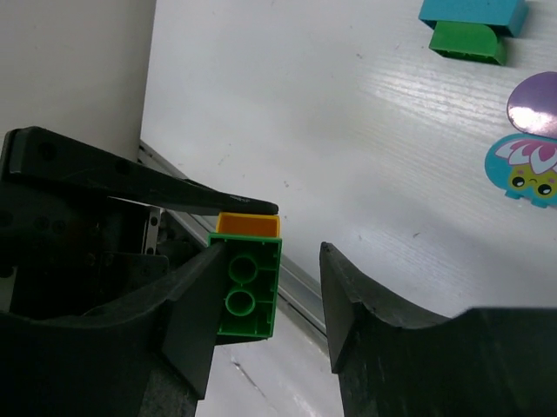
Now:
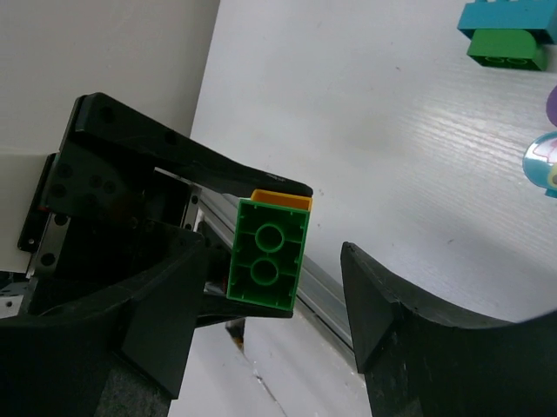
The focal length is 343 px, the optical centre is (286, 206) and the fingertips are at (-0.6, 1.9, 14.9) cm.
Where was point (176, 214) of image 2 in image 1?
[135, 238]
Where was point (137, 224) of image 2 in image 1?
[95, 260]
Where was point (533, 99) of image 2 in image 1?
[494, 96]
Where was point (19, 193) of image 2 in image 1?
out of view
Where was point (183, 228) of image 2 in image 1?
[145, 254]
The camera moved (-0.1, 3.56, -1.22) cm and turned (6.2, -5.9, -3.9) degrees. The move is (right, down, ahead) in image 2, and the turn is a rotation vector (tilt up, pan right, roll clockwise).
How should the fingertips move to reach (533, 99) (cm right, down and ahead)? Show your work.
In image 1: (494, 96)
Lens distortion: small
Corrected for the turn = (494, 96) rotated by (-6.2, 5.9, 3.9) degrees = (545, 145)
Parallax in y = 145 - 99 = 46 px
Pixels from centre = 145 - 206 = -61 px
Depth = (focal length * move down - pixels from centre * move ahead) / parallax = (343 * 3.56 - (-61) * (-1.22)) / 46 = (1221.08 - 74.42) / 46 = 1146.66 / 46 = 24.9 cm
Right of the camera ~ 18.2 cm
Down from the camera ~ -7.9 cm
From the fingertips = (right, down, depth) - fingertips = (18.2, -7.9, 24.9) - (-0.6, 1.9, 14.9) = (18.8, -9.8, 10.0) cm
Would the fingertips close on that exact spot? no
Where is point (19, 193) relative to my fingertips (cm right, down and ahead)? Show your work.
In image 1: out of view, so can't triangulate
Estimated depth ~ 15.8 cm
Right of the camera ~ -12.5 cm
Down from the camera ~ -0.6 cm
From the fingertips = (right, down, depth) - fingertips = (-12.5, -0.6, 15.8) - (-0.6, 1.9, 14.9) = (-11.9, -2.5, 0.9) cm
Would the fingertips close on that exact spot? no
